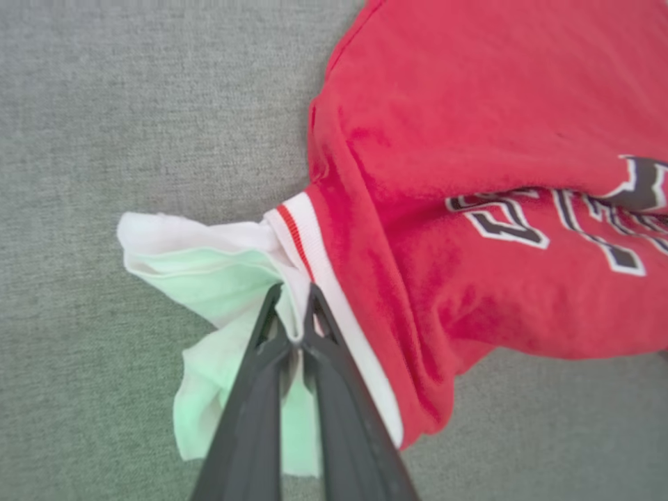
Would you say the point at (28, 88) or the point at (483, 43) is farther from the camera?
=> The point at (483, 43)
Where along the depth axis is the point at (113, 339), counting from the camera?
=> Approx. 10.9 centimetres
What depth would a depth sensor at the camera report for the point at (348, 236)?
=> Approx. 10.9 centimetres
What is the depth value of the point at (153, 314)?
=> Approx. 11.3 centimetres
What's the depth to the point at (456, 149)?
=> Approx. 13.8 centimetres
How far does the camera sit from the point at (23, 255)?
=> Approx. 10.3 centimetres
